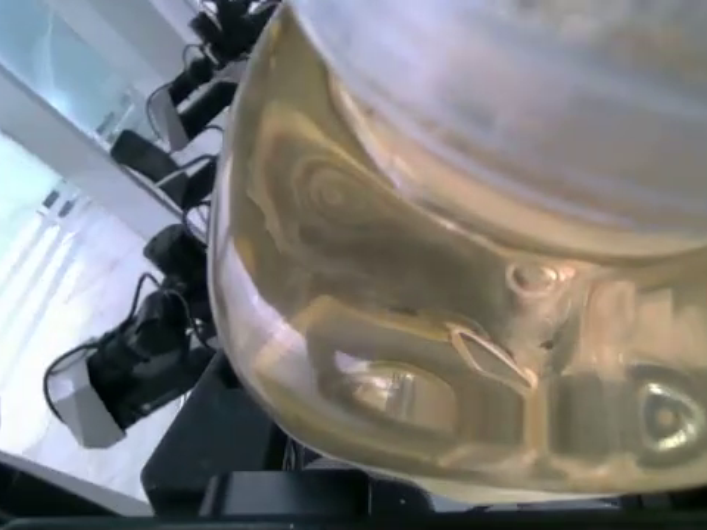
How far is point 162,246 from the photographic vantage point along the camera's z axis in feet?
1.956

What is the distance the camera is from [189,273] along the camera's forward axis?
60.0 centimetres

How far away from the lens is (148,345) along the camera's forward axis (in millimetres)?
620

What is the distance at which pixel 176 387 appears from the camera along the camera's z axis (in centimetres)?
66.7

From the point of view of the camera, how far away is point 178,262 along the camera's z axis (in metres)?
0.593

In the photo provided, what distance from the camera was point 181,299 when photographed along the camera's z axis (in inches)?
24.20

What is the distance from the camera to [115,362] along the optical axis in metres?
0.654

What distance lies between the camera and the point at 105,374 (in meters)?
0.660
